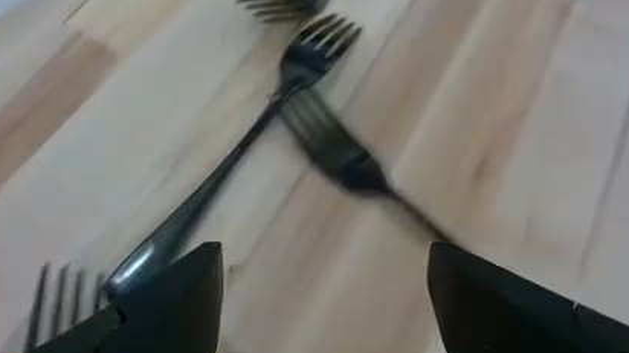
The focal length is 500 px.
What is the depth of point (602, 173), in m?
0.227
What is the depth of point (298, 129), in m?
0.221
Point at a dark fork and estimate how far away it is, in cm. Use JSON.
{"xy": [339, 153], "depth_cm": 21.6}
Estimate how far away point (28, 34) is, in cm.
23.2
